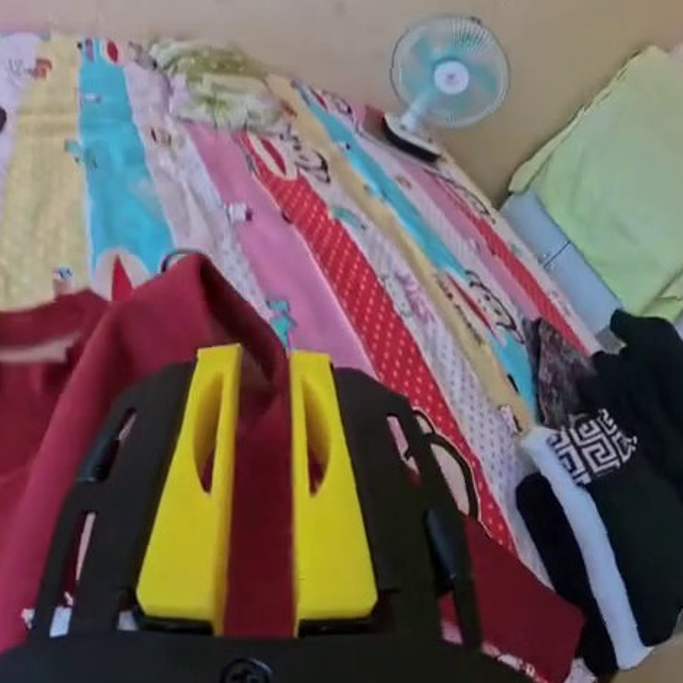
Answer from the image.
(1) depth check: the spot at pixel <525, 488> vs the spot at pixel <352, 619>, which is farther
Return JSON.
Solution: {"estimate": "spot at pixel <525, 488>"}
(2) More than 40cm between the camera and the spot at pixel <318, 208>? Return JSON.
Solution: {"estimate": true}
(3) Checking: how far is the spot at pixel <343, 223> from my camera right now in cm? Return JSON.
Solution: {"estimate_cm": 77.7}
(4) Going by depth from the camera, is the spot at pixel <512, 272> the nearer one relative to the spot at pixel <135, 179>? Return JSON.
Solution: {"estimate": false}
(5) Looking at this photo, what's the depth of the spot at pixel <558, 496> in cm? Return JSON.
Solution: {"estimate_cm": 50.1}
